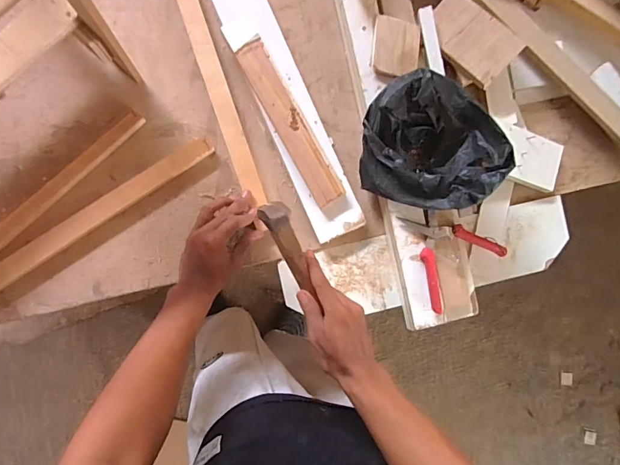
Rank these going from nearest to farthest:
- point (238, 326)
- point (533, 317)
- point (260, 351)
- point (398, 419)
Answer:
point (398, 419), point (260, 351), point (238, 326), point (533, 317)

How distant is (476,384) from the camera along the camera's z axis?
1.404 meters

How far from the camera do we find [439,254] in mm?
616

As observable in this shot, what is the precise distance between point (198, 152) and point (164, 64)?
0.148 m

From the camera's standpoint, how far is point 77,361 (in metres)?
1.234

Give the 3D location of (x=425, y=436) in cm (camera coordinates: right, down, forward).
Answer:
(12.6, 22.4, 43.5)

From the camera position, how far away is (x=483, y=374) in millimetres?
1418

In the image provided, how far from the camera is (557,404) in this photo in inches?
58.72

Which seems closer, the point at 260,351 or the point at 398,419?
the point at 398,419

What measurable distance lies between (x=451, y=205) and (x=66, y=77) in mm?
595

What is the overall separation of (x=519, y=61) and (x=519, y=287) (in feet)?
3.390

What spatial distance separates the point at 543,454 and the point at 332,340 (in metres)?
1.472

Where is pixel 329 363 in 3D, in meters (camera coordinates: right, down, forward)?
(0.024, 0.163, 0.492)

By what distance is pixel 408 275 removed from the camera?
2.020 feet

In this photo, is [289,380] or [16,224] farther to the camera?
[289,380]

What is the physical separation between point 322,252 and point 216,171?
0.687 feet

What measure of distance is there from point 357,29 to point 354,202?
0.265 meters

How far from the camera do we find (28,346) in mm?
1189

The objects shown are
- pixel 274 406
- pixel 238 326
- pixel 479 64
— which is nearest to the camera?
pixel 274 406

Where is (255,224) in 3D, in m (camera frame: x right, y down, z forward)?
(-0.082, -0.012, 0.593)

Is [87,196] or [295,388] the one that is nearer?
[87,196]

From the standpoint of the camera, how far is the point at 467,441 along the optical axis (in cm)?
135.1

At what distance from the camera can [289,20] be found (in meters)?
0.635
